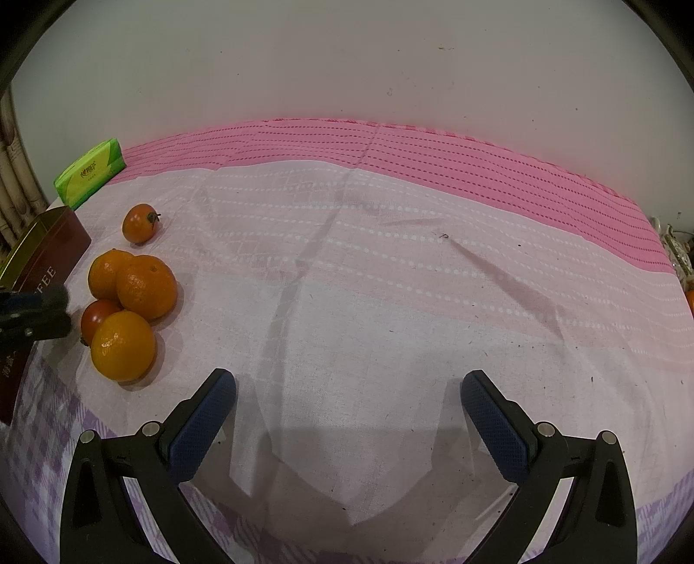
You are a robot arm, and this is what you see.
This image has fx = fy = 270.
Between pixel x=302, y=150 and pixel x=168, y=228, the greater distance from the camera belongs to pixel x=302, y=150.
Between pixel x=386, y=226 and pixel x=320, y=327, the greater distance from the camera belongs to pixel x=386, y=226.
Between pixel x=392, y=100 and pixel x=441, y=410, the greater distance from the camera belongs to pixel x=392, y=100.
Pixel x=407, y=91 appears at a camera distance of 0.257m.
